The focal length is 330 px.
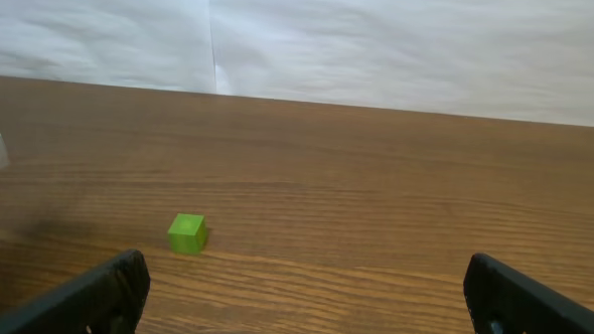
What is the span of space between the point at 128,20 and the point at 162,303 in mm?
525

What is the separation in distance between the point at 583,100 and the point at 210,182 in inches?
25.65

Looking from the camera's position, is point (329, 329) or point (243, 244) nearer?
point (329, 329)

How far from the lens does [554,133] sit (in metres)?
0.565

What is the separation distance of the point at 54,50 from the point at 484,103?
816mm

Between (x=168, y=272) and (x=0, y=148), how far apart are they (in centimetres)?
15.6

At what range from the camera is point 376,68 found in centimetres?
58.6

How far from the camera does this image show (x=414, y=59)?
0.570m

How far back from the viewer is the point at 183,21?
57.9 cm

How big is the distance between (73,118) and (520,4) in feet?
2.401

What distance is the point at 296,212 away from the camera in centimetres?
37.1

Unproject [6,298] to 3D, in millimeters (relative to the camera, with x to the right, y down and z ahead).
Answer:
(-235, 106, 270)

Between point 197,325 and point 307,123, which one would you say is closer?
point 197,325

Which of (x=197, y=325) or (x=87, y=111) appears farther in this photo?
(x=87, y=111)

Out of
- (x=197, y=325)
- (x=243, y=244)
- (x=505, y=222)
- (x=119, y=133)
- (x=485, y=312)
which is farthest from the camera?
(x=119, y=133)

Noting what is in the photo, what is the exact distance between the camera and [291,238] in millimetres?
338

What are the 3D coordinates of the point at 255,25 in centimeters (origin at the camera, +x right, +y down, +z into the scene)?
(-7.1, -24.3, 56.9)

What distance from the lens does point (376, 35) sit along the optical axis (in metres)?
0.555

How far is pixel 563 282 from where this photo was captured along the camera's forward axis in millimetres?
303

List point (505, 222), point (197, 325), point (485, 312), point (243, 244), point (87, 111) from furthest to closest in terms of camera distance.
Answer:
point (87, 111) → point (505, 222) → point (243, 244) → point (197, 325) → point (485, 312)

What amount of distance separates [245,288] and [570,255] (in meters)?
0.332

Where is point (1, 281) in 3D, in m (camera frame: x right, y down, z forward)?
(-0.251, 0.097, 0.284)

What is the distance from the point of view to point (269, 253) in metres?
0.322
